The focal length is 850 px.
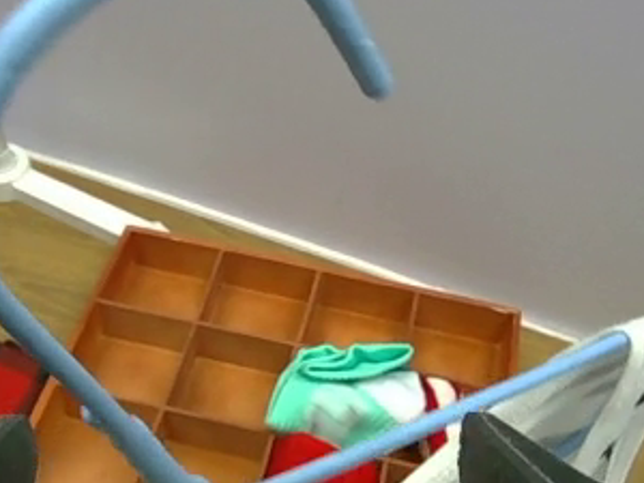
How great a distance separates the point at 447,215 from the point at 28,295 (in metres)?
0.371

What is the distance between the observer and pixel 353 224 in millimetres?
783

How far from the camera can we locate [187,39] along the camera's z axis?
71.2 centimetres

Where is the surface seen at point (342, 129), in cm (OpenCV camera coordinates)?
(1.6, -9.2, 71.7)

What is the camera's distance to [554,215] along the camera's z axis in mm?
698

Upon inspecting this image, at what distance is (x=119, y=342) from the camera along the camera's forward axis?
69.5 centimetres

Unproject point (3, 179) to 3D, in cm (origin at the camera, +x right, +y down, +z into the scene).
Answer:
(-30.1, -5.8, 78.9)

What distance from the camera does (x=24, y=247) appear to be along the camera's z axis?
0.765 m

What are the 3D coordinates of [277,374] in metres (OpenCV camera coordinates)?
(-0.037, 0.110, 0.691)

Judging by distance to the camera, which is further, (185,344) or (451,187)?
(451,187)

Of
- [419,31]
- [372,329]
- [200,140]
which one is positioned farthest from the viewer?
[200,140]

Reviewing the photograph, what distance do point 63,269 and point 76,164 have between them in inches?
5.80

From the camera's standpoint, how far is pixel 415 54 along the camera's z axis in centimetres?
64.9

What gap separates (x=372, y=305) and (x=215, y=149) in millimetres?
205

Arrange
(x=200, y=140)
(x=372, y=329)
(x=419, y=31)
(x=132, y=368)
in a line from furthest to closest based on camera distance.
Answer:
(x=200, y=140) > (x=372, y=329) > (x=132, y=368) > (x=419, y=31)

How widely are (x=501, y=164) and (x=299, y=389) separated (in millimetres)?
243

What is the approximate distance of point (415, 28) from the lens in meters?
0.634

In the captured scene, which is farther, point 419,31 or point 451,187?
point 451,187

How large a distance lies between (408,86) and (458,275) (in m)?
0.195

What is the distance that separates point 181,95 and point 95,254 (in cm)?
16.3

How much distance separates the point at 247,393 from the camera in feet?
2.218

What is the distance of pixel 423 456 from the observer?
619 millimetres
